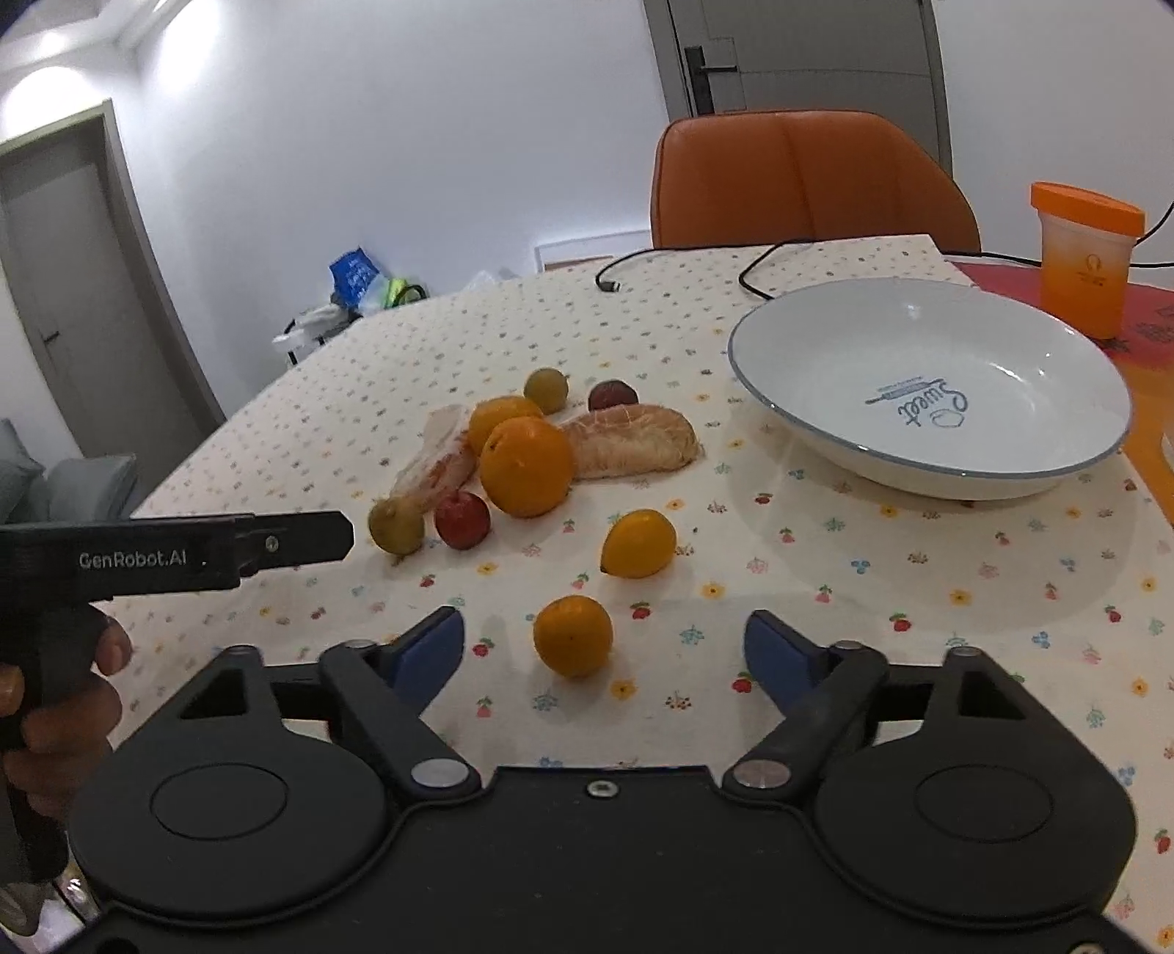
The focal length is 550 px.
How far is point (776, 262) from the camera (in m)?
0.462
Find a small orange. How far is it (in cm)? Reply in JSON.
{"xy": [527, 459], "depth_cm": 21.8}
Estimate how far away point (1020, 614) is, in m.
0.139
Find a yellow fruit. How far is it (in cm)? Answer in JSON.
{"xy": [642, 541], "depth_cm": 18.6}
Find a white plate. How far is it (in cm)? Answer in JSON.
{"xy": [935, 389], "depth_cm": 24.2}
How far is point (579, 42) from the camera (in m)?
1.252
